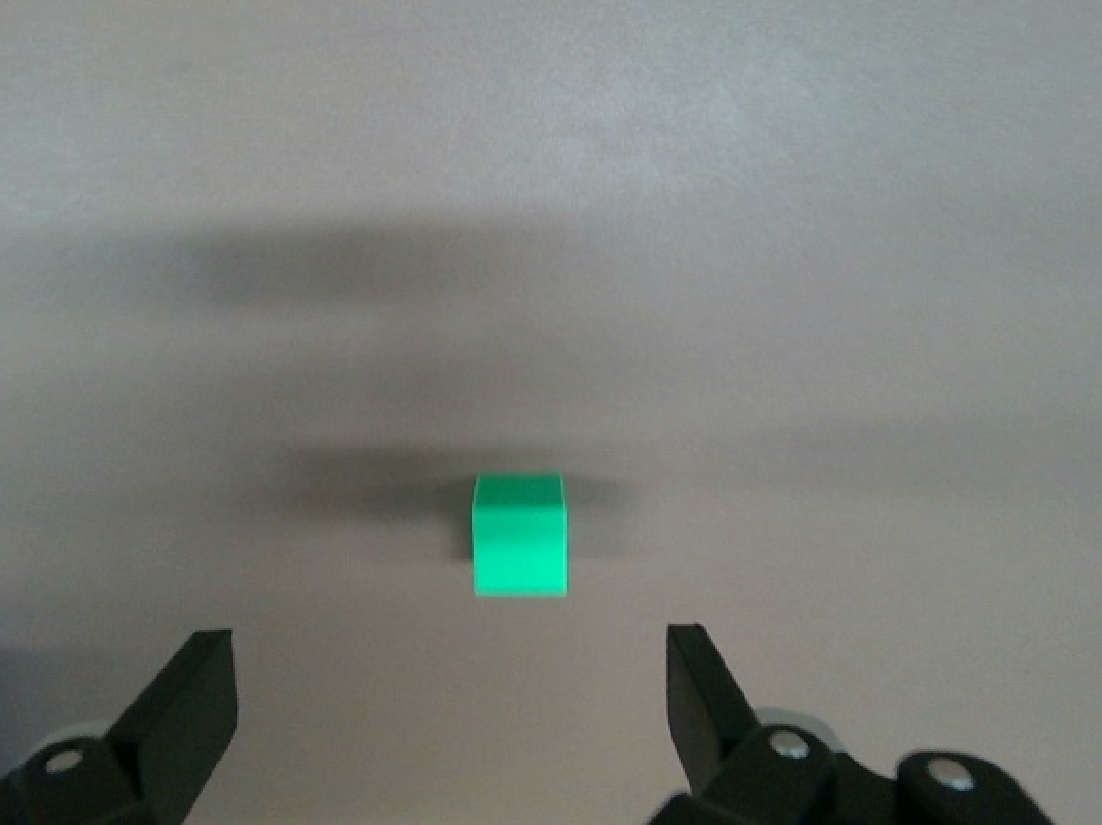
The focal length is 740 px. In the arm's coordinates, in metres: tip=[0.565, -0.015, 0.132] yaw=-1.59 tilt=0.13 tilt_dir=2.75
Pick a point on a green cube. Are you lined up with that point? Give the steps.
Green cube: pixel (518, 533)
Spot straight below the gripper: (484, 446)
Gap right in the picture ≈ 0.013 m
Gap up in the picture ≈ -0.022 m
Picture right, in the arm's axes = (cos(yaw), sin(yaw)) = (cos(-1.59), sin(-1.59)) = (-0.019, -1.000)
Picture up, in the arm's axes = (-sin(yaw), cos(yaw)) = (1.000, -0.019)
Move = gap right × picture right + gap up × picture up = 0.013 × (-0.019, -1.000) + (-0.022) × (1.000, -0.019) = (-0.022, -0.013) m
New position = tip + move = (0.565, -0.015) + (-0.022, -0.013) = (0.543, -0.028) m
Length of the move = √((-0.022)² + (-0.013)²) = 0.026 m
Lined up (within 0.02 m)? 0.026 ≥ 0.02, so no
